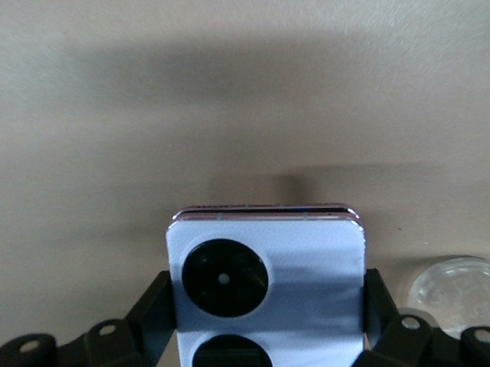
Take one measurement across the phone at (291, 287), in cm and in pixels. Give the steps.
Actual span ≈ 6.9 cm
Edge pixels: (173, 287), (362, 287)
Span in pixels = 362 - 173 = 189 px
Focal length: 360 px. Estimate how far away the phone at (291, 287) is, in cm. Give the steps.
Distance = focal length · actual span / span in pixels = 360 · 6.9 / 189 = 13.1 cm
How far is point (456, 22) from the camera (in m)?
0.161
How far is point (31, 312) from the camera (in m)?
0.222
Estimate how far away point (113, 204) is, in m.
0.197
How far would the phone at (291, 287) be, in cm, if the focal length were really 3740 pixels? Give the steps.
Distance = focal length · actual span / span in pixels = 3740 · 6.9 / 189 = 136.5 cm
